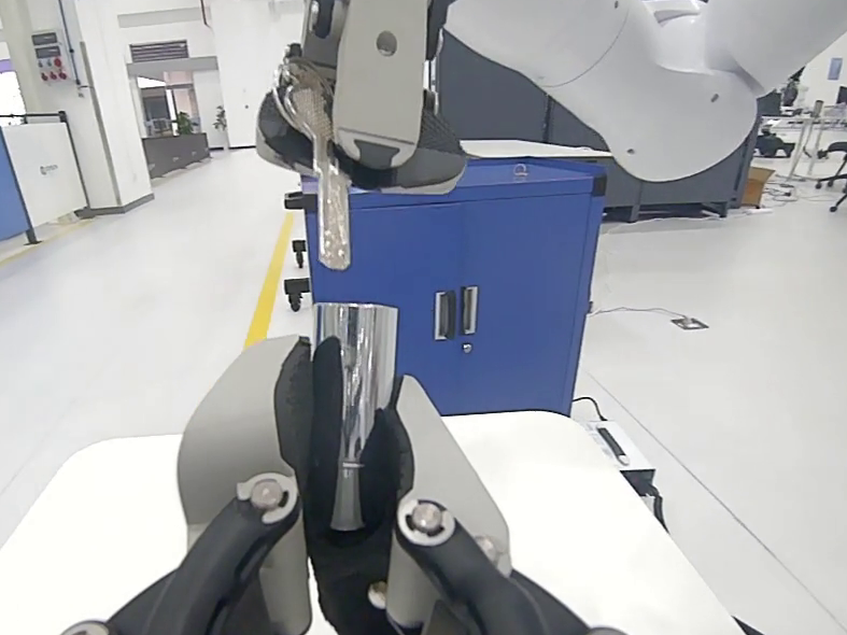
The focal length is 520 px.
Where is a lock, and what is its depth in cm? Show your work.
Location: (353, 394)
Edge pixels: (356, 304), (356, 522)
Span in the image = 522 - 304 = 218 px
Physical span ~ 4.5 cm
Depth = focal length * physical span / span in the image = 520 * 4.5 / 218 = 10.7 cm
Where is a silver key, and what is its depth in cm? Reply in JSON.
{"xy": [336, 206], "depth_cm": 12.9}
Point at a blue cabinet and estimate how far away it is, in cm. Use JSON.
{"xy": [507, 285], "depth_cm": 112.0}
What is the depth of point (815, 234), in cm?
361.6
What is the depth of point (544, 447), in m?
0.559
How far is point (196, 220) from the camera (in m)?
5.268
